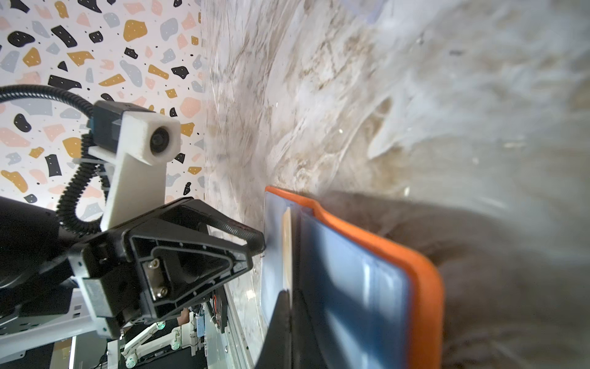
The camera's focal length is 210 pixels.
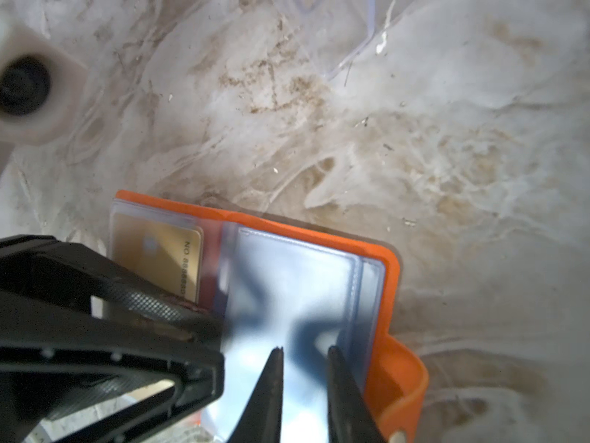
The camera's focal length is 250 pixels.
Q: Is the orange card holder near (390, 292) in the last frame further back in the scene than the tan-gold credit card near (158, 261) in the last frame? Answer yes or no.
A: no
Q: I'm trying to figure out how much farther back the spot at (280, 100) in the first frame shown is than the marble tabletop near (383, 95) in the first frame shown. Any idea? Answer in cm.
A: 7.4 centimeters.
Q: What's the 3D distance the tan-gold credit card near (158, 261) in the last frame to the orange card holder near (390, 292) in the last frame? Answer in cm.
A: Around 10.4 centimeters.
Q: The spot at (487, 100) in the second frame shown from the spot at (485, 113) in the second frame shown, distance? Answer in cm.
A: It comes to 0.4 centimeters.
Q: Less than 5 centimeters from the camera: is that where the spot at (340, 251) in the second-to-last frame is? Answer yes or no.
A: no
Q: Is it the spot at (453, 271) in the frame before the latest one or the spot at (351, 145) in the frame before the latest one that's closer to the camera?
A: The closer one is the spot at (453, 271) in the frame before the latest one.
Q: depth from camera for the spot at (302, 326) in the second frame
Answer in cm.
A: Approximately 10.1 centimeters.
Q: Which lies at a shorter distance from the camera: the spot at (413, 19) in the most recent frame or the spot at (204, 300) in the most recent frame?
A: It's the spot at (413, 19) in the most recent frame.
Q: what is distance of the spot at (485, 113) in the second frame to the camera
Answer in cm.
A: The spot at (485, 113) in the second frame sits about 7.6 centimeters away.
